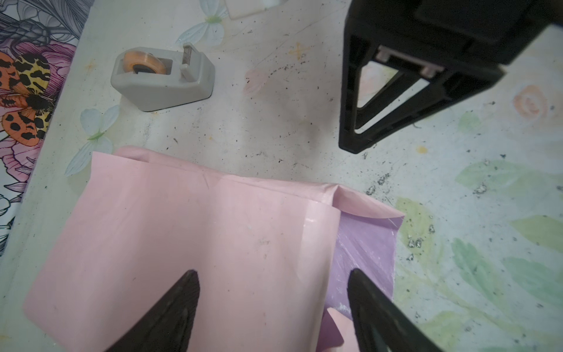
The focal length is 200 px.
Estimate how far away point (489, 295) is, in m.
0.146
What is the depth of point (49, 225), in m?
0.273
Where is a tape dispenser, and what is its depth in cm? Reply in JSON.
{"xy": [161, 78], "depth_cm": 24.2}
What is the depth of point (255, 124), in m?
0.235
